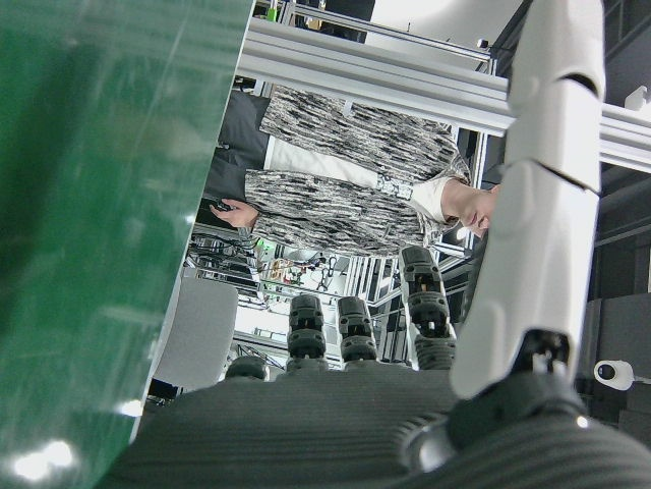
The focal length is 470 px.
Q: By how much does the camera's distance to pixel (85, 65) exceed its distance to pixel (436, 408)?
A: 2.9 cm
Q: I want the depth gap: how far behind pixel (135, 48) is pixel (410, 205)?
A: 145.8 cm
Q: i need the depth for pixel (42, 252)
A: 13.1 cm
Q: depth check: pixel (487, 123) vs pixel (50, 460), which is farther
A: Pixel (487, 123)
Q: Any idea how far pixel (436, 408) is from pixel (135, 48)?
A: 14.6 cm
